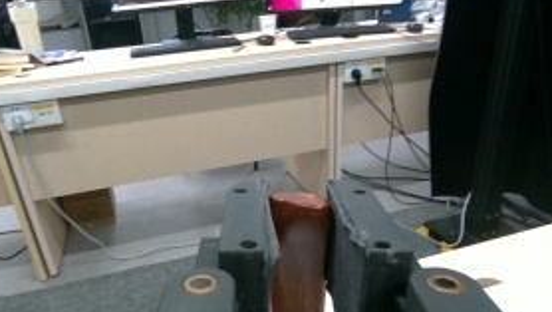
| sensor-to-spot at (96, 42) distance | 454 cm. |
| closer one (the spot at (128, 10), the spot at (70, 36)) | The spot at (128, 10). |
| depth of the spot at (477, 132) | 160 cm. |
